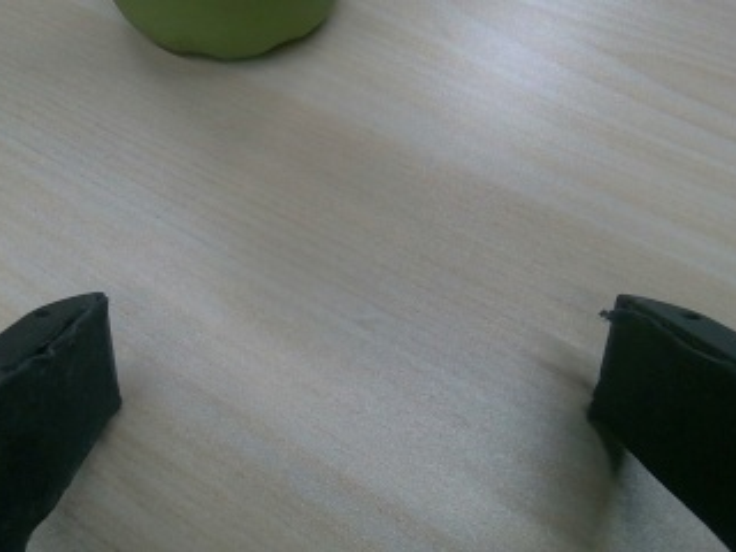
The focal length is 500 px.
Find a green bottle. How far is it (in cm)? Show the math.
Location: (226, 28)
Opposite edges: (139, 29), (313, 29)
Apparent size = 313 - 139 = 174 px
Real size ~ 4.7 cm
Depth = focal length * real size / apparent size = 500 * 4.7 / 174 = 13.5 cm
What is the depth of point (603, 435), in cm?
9.7
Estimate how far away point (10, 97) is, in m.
0.133
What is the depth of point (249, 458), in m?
0.094
